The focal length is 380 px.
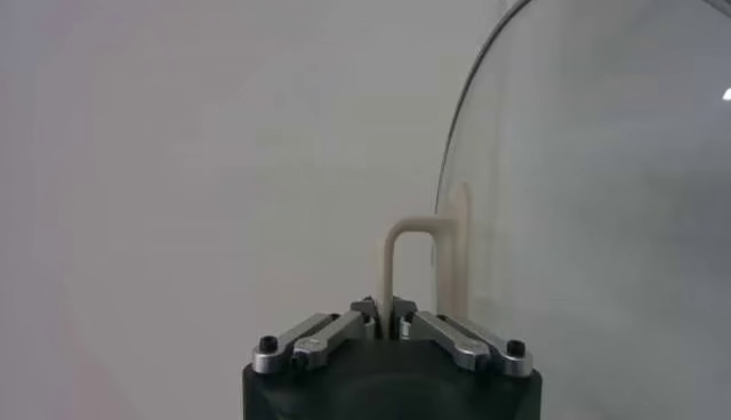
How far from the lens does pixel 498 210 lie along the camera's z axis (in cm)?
51.8

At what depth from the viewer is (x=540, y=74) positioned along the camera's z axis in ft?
1.328

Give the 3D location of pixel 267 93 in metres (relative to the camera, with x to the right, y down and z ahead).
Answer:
(-0.135, -0.160, 0.508)

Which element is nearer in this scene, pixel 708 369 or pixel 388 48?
pixel 708 369

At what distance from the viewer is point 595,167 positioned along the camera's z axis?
1.023 feet

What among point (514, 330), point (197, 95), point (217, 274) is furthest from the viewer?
point (217, 274)

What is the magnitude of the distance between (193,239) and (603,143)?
1.673 feet

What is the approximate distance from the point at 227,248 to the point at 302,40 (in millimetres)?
305

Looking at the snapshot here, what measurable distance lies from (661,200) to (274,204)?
1.415 ft

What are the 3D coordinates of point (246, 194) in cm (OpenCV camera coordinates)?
(-17.0, -2.4, 52.8)

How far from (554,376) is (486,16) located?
0.437 metres

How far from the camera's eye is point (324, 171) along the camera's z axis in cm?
52.2

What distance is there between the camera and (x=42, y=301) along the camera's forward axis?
557 mm

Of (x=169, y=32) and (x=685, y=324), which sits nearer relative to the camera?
(x=685, y=324)

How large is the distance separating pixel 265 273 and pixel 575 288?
1.291 ft

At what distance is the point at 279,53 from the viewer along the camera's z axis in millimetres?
500

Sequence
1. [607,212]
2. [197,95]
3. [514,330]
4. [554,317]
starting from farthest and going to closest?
[197,95], [514,330], [554,317], [607,212]

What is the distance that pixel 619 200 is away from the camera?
0.934 feet

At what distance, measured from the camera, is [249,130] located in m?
0.515

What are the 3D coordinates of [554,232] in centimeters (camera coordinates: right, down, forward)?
(18.8, 2.1, 37.6)

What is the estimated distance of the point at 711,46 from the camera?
214mm

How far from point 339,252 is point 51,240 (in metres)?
0.422

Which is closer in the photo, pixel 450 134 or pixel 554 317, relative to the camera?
pixel 554 317
